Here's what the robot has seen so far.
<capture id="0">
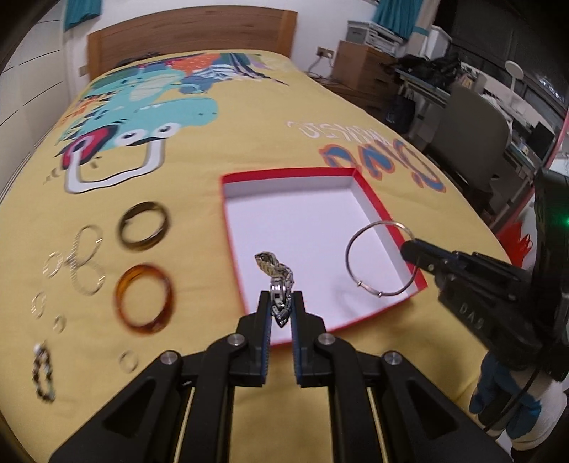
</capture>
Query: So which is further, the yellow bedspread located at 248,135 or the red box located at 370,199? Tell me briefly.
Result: Farther: the yellow bedspread
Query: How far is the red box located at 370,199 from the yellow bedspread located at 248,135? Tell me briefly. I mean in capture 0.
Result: 10.6in
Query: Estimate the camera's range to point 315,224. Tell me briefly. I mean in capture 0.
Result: Around 11.2in.
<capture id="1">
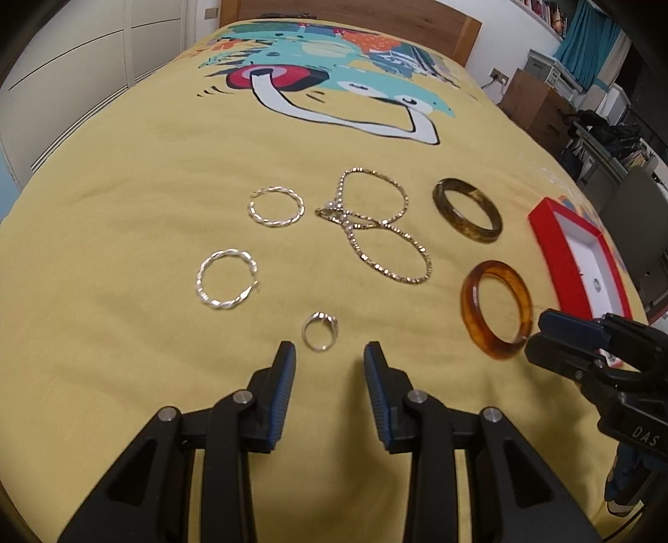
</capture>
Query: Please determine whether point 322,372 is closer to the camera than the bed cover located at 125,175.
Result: yes
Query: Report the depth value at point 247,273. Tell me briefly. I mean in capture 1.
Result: Somewhere near 5.8in.
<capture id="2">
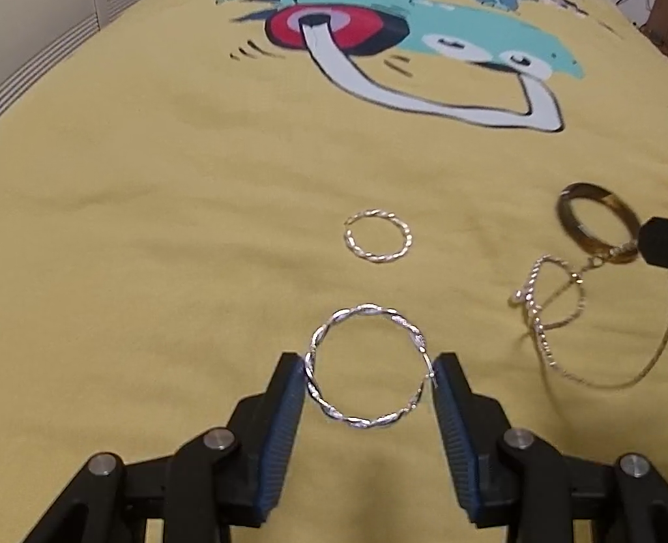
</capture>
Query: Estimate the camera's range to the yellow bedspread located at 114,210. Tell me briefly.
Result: Roughly 10.1in.
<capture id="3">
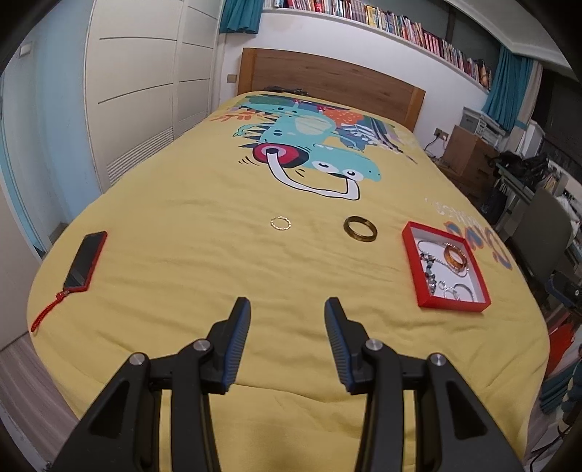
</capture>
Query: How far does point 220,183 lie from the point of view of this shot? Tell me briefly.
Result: Point 220,183 sits about 21.0in away.
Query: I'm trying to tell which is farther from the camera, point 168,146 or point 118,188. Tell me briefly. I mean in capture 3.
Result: I think point 168,146.
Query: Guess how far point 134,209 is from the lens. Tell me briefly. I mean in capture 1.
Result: It's roughly 6.2in from the lens.
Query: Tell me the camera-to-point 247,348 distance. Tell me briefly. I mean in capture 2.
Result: Point 247,348 sits about 7.8in away.
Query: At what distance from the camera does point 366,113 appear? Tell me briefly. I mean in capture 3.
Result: Roughly 52.9in from the viewpoint.
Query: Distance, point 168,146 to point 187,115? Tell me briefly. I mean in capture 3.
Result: The distance is about 33.1in.
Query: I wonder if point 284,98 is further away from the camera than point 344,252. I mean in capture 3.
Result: yes
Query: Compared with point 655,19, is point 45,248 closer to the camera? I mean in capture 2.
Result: yes
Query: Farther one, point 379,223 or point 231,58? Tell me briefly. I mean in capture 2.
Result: Point 231,58 is farther.
